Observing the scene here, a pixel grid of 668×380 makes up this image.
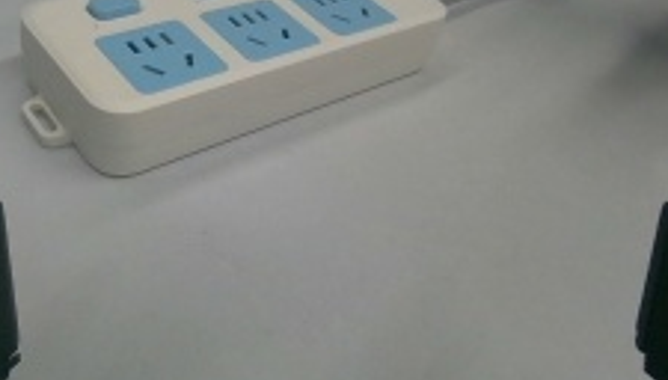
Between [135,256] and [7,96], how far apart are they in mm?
87

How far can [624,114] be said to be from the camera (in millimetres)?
311

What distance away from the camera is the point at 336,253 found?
20.9cm

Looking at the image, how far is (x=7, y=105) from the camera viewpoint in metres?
0.22

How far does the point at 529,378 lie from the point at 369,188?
3.20 inches

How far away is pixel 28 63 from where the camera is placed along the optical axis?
22.0cm

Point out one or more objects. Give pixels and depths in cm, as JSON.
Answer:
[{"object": "power strip", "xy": [233, 54], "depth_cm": 22.4}]

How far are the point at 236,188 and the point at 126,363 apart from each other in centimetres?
7.4

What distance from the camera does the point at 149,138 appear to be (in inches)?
7.90

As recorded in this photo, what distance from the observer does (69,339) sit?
0.17m

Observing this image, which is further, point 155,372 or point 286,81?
point 286,81

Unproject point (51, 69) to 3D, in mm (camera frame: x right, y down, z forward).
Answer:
(-93, -40, 204)

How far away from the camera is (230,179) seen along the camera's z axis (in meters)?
0.22

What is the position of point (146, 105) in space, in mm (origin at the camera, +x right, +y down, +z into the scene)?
(-58, -26, 194)

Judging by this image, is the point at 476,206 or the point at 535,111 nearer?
the point at 476,206

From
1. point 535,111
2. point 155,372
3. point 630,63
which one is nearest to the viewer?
point 155,372

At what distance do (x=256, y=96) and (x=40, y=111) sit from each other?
7.7cm

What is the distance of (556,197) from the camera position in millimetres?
255
